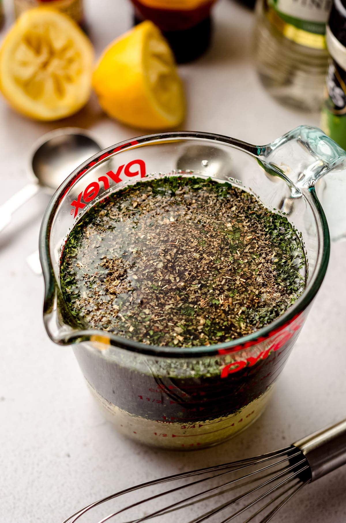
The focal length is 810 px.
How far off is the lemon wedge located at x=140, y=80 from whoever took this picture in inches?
17.8 inches
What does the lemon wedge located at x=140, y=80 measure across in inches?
2.3 inches
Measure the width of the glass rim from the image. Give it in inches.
4.4 inches
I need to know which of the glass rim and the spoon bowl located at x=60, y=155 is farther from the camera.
The spoon bowl
